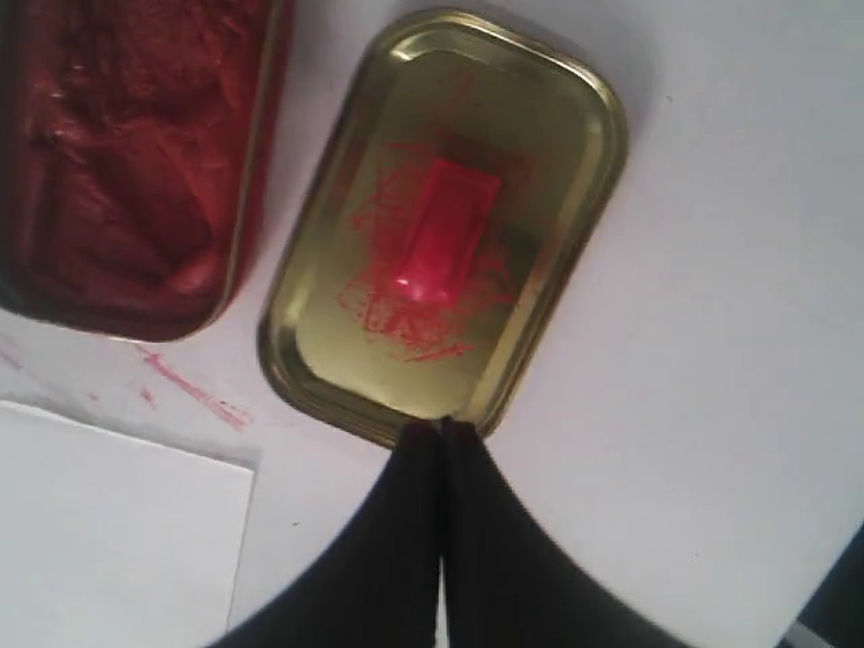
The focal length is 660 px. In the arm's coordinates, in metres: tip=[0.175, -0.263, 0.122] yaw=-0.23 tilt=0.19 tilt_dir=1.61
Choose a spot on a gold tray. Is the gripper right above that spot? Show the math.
Gold tray: pixel (456, 93)
Going straight down, the gripper lands at: (451, 336)
Error right in the image ≈ 0.001 m
Error up in the image ≈ 0.077 m
Image right, in the arm's axes = (cos(yaw), sin(yaw)) = (cos(-0.23), sin(-0.23)) = (0.974, -0.228)
Image up, in the arm's axes = (-sin(yaw), cos(yaw)) = (0.228, 0.974)
Move = error right * image right + error up * image up = 0.001 * (0.974, -0.228) + 0.077 * (0.228, 0.974) = (0.019, 0.075) m
Target = tip + move = (0.175, -0.263) + (0.019, 0.075) = (0.194, -0.188) m
Distance to move = sqrt(0.019^2 + 0.075^2) = 0.077 m
Lined up (within 0.02 m)? 0.077 >= 0.02, so no
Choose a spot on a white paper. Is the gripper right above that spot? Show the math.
White paper: pixel (122, 540)
Going straight down, the gripper lands at: (451, 336)
Error right in the image ≈ -0.117 m
Error up in the image ≈ -0.077 m
Image right, in the arm's axes = (cos(yaw), sin(yaw)) = (cos(-0.23), sin(-0.23)) = (0.974, -0.228)
Image up, in the arm's axes = (-sin(yaw), cos(yaw)) = (0.228, 0.974)
Move = error right * image right + error up * image up = -0.117 * (0.974, -0.228) + (-0.077) * (0.228, 0.974) = (-0.132, -0.048) m
Target = tip + move = (0.175, -0.263) + (-0.132, -0.048) = (0.043, -0.311) m
Distance to move = sqrt((-0.132)^2 + (-0.048)^2) = 0.140 m
Lined up (within 0.02 m)? 0.140 >= 0.02, so no
